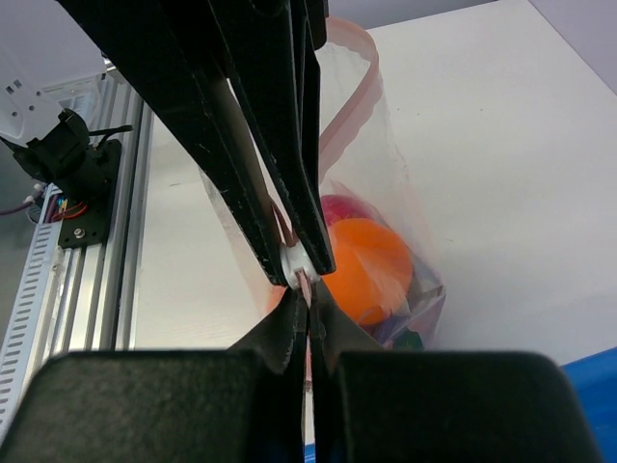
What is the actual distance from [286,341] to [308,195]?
1.64 inches

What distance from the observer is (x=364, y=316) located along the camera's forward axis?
254mm

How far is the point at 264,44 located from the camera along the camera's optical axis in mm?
82

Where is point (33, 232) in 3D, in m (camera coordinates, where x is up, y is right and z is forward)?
(0.004, -0.413, 0.552)

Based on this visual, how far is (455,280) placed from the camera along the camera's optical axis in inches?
16.81

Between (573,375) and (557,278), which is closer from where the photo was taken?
(573,375)

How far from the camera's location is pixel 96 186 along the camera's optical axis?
54.9cm

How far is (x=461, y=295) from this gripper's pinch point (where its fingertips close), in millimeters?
319

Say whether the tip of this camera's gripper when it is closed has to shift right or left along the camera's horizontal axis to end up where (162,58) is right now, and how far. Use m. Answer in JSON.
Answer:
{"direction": "left", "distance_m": 0.030}

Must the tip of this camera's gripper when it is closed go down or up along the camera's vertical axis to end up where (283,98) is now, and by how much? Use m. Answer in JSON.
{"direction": "up", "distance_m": 0.052}

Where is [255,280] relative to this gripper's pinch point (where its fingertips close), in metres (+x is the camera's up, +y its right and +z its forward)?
(-0.035, -0.067, 0.312)

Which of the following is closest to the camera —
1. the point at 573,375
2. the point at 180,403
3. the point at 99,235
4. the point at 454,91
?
the point at 180,403

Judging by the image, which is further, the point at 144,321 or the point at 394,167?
the point at 394,167

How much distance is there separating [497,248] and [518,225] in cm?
4.3

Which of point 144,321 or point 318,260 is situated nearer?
point 318,260

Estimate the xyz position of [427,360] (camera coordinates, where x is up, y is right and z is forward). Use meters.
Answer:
(-0.011, 0.010, 0.033)

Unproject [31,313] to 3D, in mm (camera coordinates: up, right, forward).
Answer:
(-100, -359, 477)

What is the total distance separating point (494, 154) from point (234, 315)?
0.40 meters

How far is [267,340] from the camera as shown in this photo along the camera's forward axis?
0.274 ft

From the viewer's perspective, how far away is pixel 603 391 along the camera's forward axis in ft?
0.88

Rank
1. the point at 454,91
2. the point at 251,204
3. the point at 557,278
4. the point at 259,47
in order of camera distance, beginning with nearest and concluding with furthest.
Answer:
the point at 259,47 < the point at 251,204 < the point at 557,278 < the point at 454,91

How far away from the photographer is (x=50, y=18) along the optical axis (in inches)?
25.66

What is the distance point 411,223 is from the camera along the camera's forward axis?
46.9 centimetres

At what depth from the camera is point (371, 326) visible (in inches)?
10.08

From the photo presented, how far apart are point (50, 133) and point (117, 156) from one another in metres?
0.14

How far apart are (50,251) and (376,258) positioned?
1.603 ft

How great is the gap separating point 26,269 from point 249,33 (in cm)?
58.5
